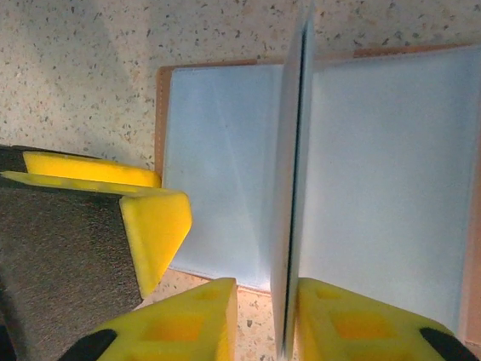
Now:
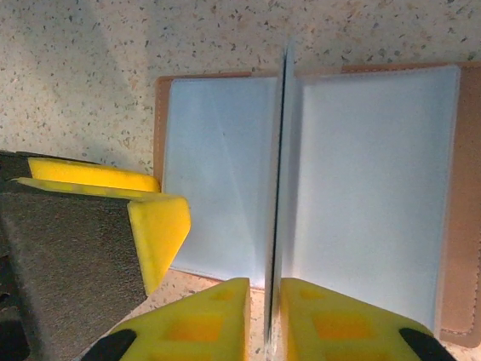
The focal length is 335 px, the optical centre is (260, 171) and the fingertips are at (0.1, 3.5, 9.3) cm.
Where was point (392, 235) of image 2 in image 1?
[410, 236]
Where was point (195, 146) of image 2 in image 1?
[196, 138]
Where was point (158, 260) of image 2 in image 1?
[155, 260]
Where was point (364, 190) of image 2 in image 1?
[380, 185]
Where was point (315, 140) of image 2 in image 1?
[325, 131]
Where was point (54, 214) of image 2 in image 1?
[38, 211]
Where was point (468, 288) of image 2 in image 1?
out of view
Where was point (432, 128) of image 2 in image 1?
[455, 116]
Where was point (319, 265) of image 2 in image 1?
[328, 267]
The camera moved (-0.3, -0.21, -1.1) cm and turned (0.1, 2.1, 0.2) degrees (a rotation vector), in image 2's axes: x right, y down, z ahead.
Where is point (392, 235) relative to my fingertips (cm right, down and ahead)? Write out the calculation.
Same point in image 1: (410, 236)
Lens distortion: small
Without the rotation = (410, 236) rotated by (-0.1, -2.1, -0.2) degrees = (396, 235)
Shift in x = 396 − 392 = 4 px, too small to triangulate
Depth ≈ 13.0 cm
Right of the camera = (x − centre x) × depth / focal length = (392 − 260) × 13.0 / 335 = 5.1 cm
Down from the camera = (y − centre y) × depth / focal length = (235 − 171) × 13.0 / 335 = 2.5 cm
Offset = (right, down, depth) − fingertips = (5.1, 2.5, 13.0) − (0.1, 3.5, 9.3) = (5.0, -1.0, 3.7) cm
Is that point where the fingertips would close? no
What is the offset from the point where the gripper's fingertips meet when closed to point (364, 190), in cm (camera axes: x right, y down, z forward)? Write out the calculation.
Same point in image 1: (380, 185)
Lens distortion: small
Without the rotation = (380, 185) rotated by (-0.1, -2.1, -0.2) degrees = (366, 185)
Shift in y = 185 − 190 = -5 px, too small to triangulate
Depth ≈ 13.3 cm
Right of the camera = (x − centre x) × depth / focal length = (364 − 260) × 13.3 / 335 = 4.1 cm
Down from the camera = (y − centre y) × depth / focal length = (190 − 171) × 13.3 / 335 = 0.8 cm
Offset = (right, down, depth) − fingertips = (4.1, 0.8, 13.3) − (0.1, 3.5, 9.3) = (4.0, -2.7, 4.0) cm
Is that point where the fingertips would close? no
